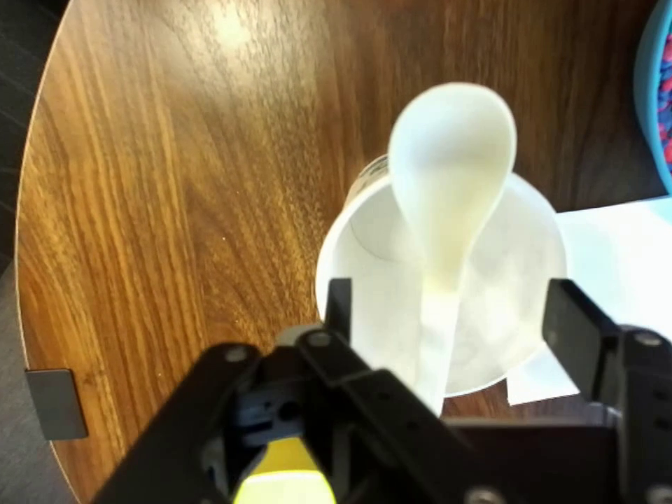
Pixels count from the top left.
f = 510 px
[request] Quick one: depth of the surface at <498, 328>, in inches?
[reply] about 7.5in
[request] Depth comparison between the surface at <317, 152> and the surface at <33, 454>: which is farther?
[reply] the surface at <33, 454>
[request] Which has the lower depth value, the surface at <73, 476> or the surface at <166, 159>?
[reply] the surface at <166, 159>
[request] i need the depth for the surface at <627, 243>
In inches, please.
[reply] about 11.3in
